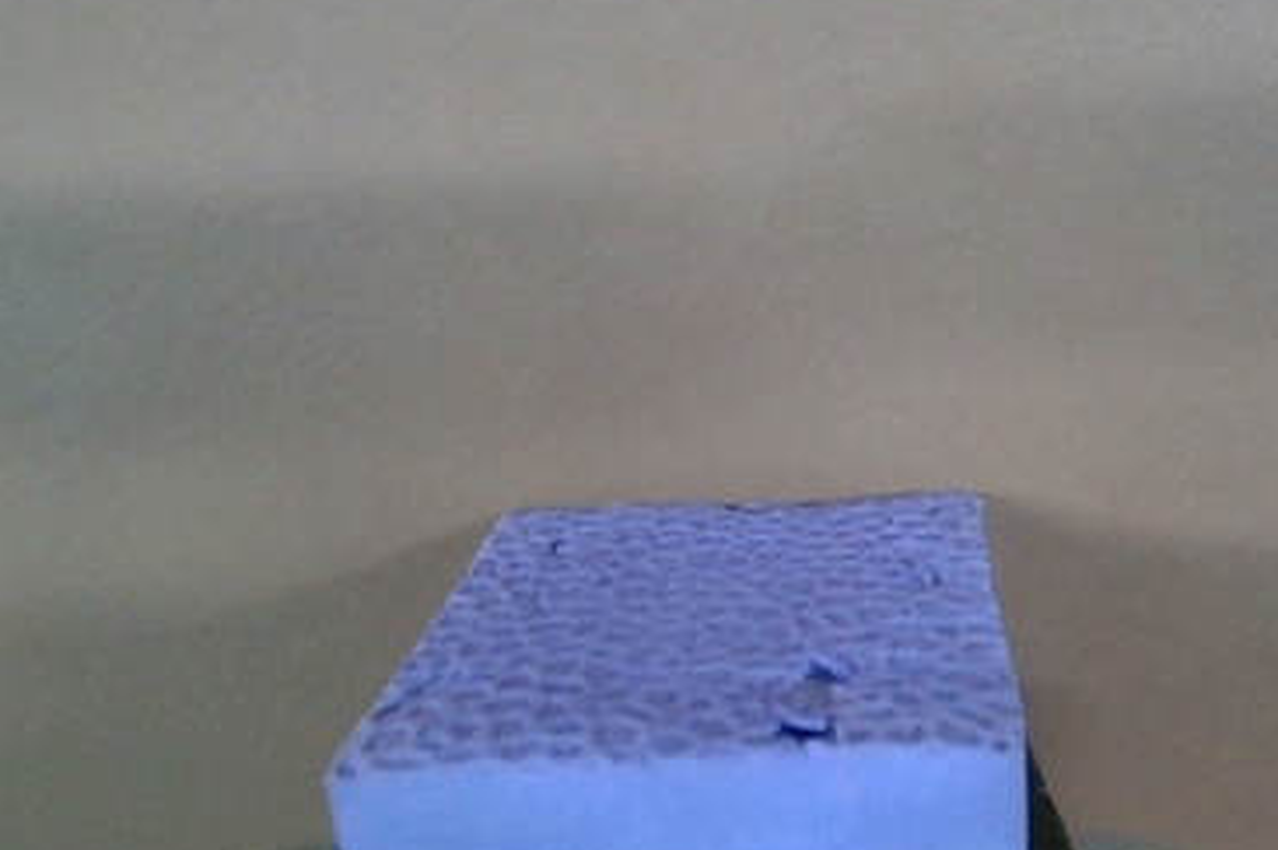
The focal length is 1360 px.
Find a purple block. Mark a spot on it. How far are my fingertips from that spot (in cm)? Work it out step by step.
Where the fingertips would meet: pixel (728, 753), depth: about 16.4 cm
Purple block: pixel (681, 799), depth: about 10.8 cm
Ahead = object depth - fingertip depth = 10.8 - 16.4 = -5.6 cm
Right of the fingertips: about 0.0 cm
Down from the fingertips: about -1.7 cm
Total distance = sqrt(ahead^2 + right^2 + down^2) = sqrt((-5.6)^2 + 0.0^2 + (-1.7)^2) = 5.9 cm
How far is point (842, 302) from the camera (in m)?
0.17
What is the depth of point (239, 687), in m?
0.18
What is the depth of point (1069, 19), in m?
0.16
